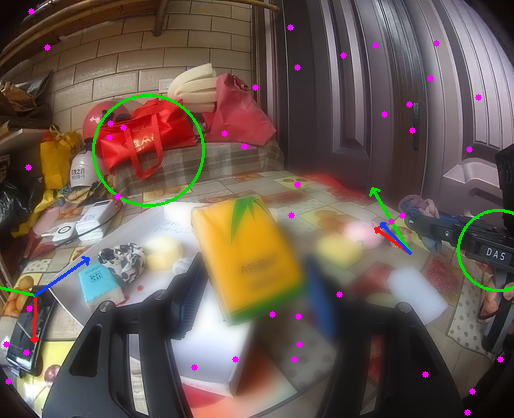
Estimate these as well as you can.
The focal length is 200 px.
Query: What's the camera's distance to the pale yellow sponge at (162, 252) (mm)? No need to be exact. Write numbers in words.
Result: Two hundred forty-two millimetres.
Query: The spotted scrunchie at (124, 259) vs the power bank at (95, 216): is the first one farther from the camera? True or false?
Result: False.
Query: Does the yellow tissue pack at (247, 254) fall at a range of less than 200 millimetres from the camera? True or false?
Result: True.
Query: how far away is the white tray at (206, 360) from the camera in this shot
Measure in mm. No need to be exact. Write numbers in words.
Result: One hundred thirty-three millimetres.
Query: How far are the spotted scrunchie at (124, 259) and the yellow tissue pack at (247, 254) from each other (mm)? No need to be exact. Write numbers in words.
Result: One hundred ninety-five millimetres.
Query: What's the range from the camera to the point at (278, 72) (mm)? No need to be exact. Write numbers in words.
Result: Eight hundred twelve millimetres.
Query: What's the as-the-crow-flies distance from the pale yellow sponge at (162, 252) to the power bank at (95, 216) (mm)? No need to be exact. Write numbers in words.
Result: Two hundred forty-nine millimetres.
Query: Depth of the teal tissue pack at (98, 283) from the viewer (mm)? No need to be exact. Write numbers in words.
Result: One hundred sixty-eight millimetres.
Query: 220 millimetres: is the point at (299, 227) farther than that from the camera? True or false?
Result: True.
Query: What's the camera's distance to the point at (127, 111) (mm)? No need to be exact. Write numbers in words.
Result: Six hundred eighty-five millimetres.
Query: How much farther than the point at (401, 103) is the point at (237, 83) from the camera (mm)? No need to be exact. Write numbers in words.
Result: Four hundred thirty millimetres.
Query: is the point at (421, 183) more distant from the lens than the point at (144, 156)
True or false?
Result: False.
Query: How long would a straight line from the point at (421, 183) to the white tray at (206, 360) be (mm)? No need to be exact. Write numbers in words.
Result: Six hundred forty-two millimetres.
